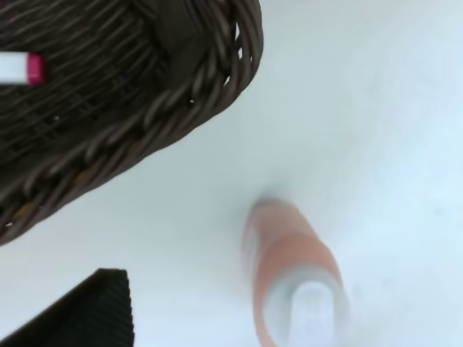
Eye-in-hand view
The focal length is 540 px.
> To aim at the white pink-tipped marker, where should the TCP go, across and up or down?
12.0 cm left, then 1.7 cm up
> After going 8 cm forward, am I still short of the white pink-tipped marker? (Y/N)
Y
